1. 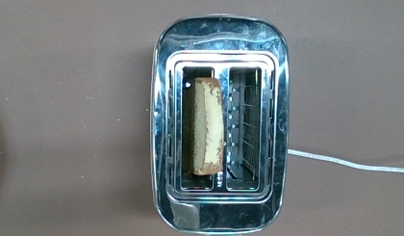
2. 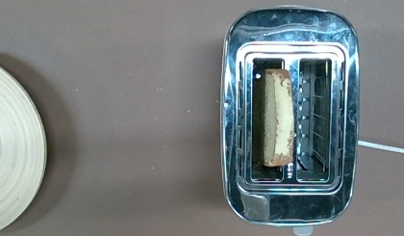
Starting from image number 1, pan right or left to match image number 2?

left

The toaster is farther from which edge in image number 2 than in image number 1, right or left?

left

